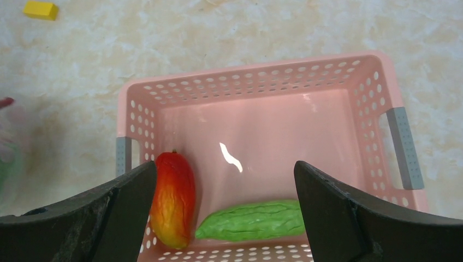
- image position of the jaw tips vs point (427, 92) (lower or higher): lower
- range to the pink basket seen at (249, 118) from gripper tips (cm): 18.4
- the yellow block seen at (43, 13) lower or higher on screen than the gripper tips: higher
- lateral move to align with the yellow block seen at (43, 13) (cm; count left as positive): +30.6
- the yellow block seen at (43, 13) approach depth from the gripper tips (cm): 32.0
